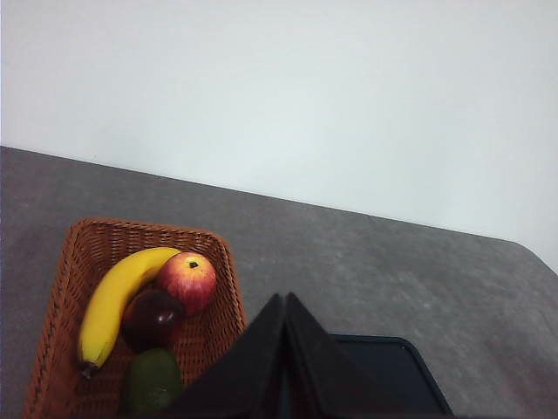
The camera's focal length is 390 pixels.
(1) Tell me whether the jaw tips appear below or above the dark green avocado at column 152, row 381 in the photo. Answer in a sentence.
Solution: The jaw tips appear above the dark green avocado at column 152, row 381 in the photo.
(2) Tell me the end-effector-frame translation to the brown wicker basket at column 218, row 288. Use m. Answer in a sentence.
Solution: Using the gripper's own axes, the move from the fingertips to the brown wicker basket at column 218, row 288 is 0.087 meters left, 0.200 meters down and 0.333 meters forward.
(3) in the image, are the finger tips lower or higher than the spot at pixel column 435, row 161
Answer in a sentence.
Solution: In the image, the finger tips appear lower than the spot at pixel column 435, row 161.
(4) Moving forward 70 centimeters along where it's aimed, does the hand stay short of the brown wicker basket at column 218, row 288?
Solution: No
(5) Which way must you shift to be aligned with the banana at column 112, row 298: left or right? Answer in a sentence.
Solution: To grasp the banana at column 112, row 298, the jaws have to slide left.
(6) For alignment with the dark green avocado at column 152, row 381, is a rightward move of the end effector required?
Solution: No
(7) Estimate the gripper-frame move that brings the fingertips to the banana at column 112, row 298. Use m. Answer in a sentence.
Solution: The fingertips will meet the banana at column 112, row 298 after a gripper-frame move of 0.186 meters left, 0.166 meters down and 0.260 meters forward.
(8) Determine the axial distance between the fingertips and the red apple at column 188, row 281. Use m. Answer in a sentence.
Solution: The forward offset of the red apple at column 188, row 281 from the gripper's fingertips along the tool axis is 0.292 meters.
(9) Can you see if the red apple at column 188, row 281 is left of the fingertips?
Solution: Yes
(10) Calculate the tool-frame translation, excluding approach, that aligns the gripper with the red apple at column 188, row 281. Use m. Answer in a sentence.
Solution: To line the gripper up with the red apple at column 188, row 281 in its own frame, it should move 0.112 meters left and 0.165 meters down.
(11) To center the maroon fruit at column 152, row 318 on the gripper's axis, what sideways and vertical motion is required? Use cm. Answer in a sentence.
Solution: Aligning the claw with the maroon fruit at column 152, row 318 in the tool frame takes 13.8 centimeters left and 17.6 centimeters down.
